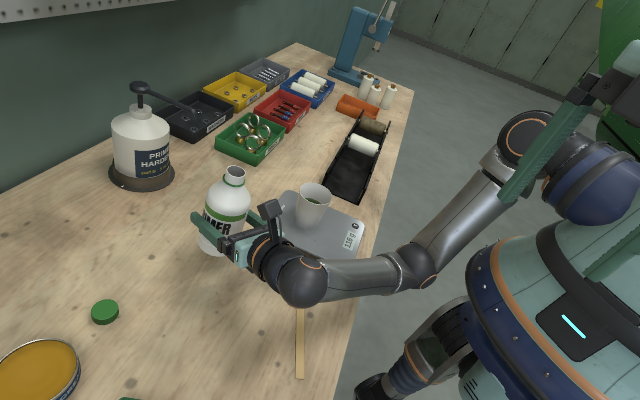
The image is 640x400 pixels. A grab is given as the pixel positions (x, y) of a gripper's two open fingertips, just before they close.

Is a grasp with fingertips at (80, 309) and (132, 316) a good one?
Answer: Yes

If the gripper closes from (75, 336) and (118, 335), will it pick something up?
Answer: No

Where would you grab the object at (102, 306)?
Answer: [[82, 320], [127, 308]]

